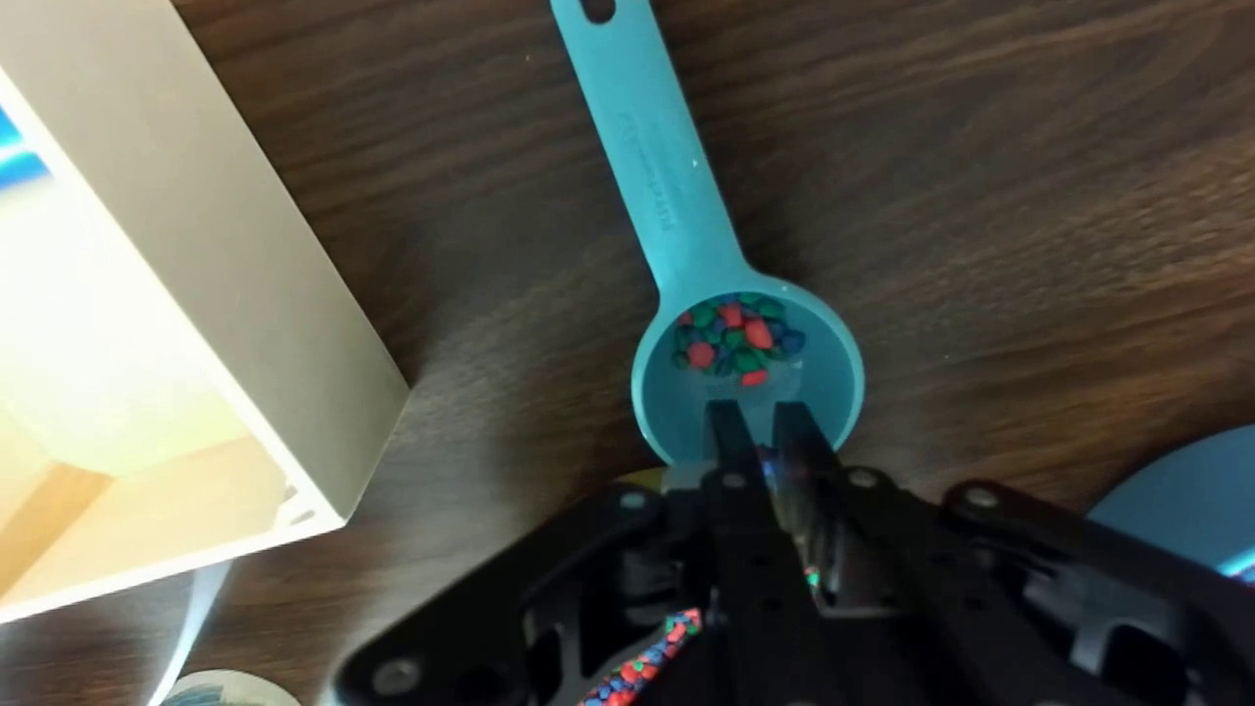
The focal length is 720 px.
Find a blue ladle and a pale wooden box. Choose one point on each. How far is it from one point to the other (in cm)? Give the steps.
Blue ladle: pixel (616, 47), depth ≈ 16.5 cm
Pale wooden box: pixel (163, 277), depth ≈ 14.7 cm
Offset across the image ≈ 10.7 cm
Depth offset = 16.5 - 14.7 = 1.8 cm
Total distance = √(offset across the image² + depth offset²) = √(10.7² + 1.8²) = 10.9 cm
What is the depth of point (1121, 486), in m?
0.242
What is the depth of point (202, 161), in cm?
16.9
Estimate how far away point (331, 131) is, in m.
0.191
